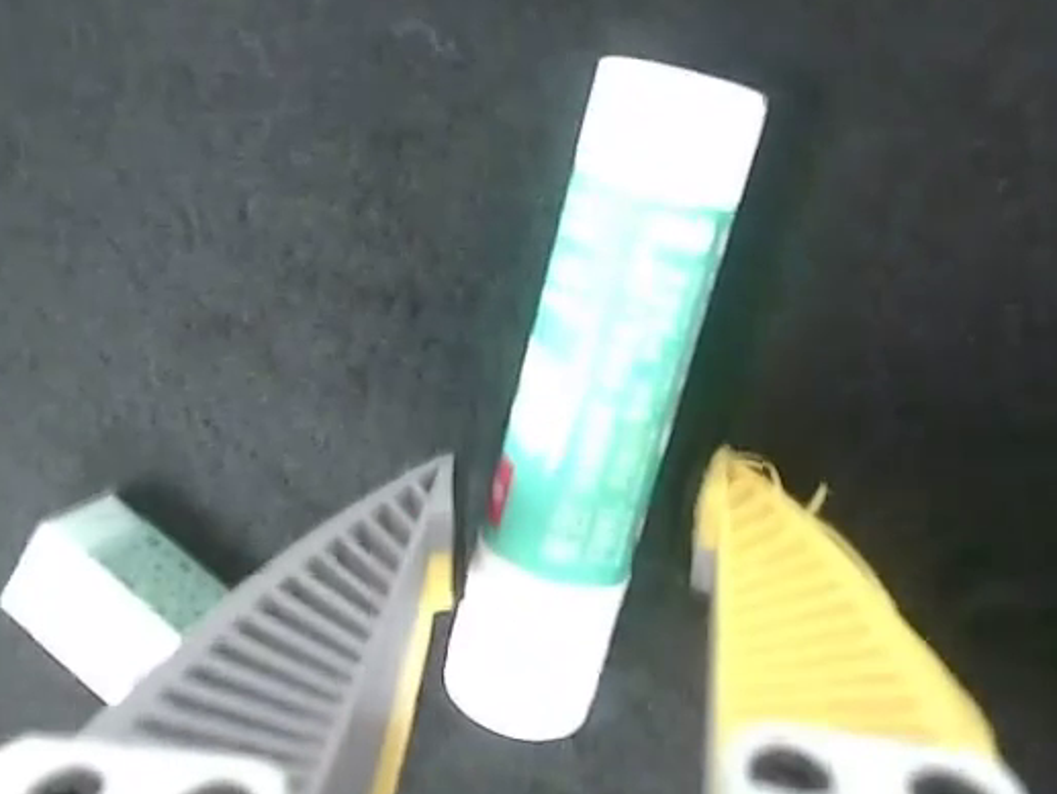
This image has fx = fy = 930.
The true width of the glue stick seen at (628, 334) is 0.02 m.
